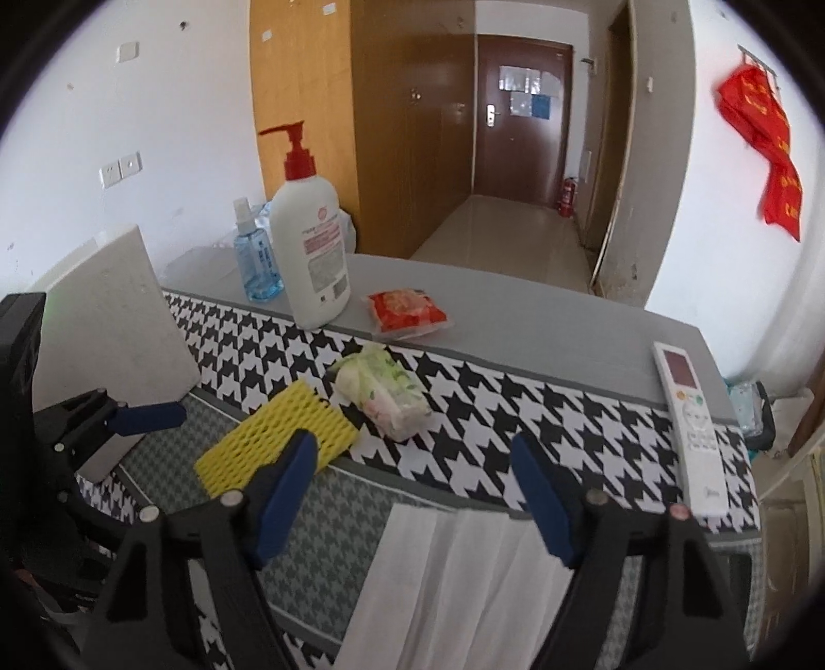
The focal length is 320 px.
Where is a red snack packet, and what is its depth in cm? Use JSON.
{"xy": [405, 313], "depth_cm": 28.3}
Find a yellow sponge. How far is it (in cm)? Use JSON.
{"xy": [259, 440], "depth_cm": 19.8}
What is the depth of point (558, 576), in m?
0.13
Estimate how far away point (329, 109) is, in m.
1.02
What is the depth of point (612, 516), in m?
0.06
